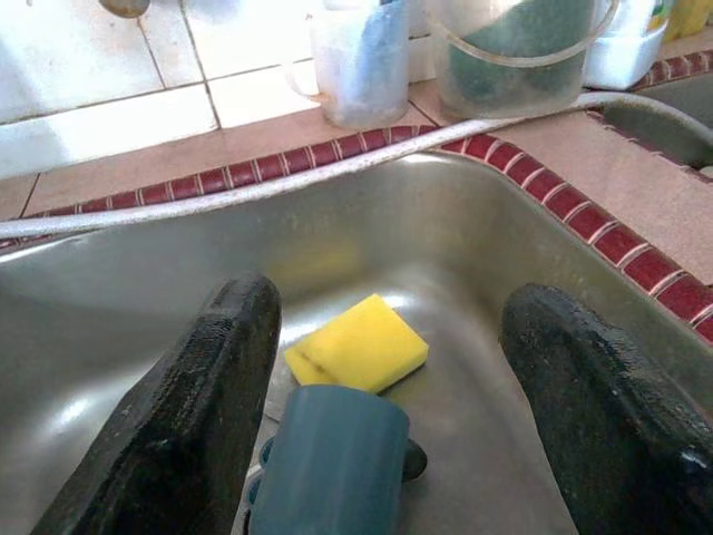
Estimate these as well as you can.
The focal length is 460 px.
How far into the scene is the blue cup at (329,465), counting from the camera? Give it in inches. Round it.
10
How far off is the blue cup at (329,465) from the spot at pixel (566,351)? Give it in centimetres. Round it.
20
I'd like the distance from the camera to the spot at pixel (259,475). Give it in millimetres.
306
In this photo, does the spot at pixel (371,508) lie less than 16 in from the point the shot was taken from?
yes
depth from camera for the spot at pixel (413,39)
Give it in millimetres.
304
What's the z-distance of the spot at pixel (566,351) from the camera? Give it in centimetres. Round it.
8
